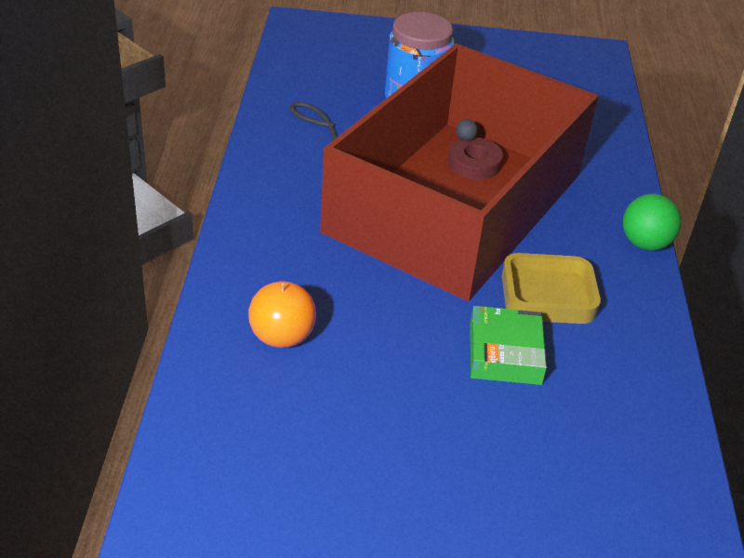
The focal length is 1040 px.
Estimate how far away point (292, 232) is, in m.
1.220
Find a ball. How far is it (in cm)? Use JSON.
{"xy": [467, 129], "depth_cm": 132.9}
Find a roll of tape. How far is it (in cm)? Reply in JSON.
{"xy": [475, 166], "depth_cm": 130.8}
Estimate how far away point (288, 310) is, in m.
1.036
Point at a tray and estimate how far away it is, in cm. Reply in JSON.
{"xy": [551, 286], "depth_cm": 117.3}
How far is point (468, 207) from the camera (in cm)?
108.0
